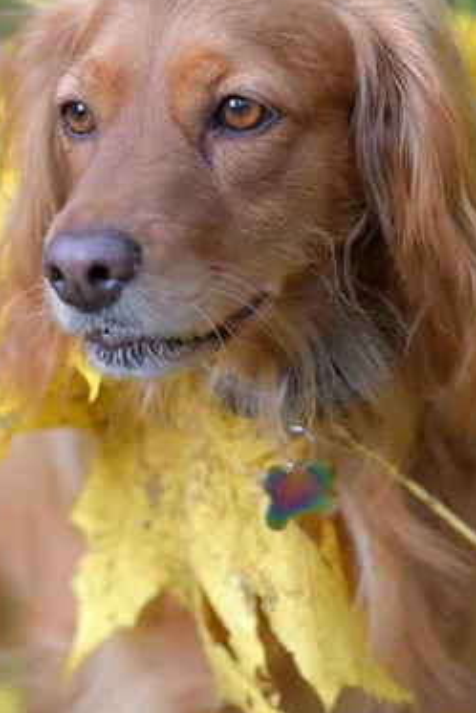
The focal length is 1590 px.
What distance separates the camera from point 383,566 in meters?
2.19

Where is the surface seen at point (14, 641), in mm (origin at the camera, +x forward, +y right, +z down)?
(3300, -467, 594)

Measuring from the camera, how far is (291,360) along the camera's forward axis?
2186 millimetres

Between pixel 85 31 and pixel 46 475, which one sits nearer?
pixel 85 31

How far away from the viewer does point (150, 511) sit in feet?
7.41

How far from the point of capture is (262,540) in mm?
2153

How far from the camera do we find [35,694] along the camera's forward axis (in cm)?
307

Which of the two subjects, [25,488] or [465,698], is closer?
[465,698]

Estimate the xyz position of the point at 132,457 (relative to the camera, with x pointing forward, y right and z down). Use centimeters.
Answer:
(229, -15, 15)

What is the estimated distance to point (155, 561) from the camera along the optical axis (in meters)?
2.23

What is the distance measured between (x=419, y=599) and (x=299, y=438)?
29 centimetres

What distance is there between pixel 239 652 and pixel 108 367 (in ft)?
1.44

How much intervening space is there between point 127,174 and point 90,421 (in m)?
0.50

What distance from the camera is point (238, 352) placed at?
219cm

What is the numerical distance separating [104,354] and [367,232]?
40 cm

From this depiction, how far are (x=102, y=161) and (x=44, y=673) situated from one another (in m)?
1.29

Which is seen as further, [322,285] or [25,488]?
[25,488]

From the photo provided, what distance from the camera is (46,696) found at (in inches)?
116

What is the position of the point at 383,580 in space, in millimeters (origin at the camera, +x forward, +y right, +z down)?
(2189, 201, 309)

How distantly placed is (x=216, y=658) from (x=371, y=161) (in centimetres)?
70

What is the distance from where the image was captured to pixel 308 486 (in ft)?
7.04
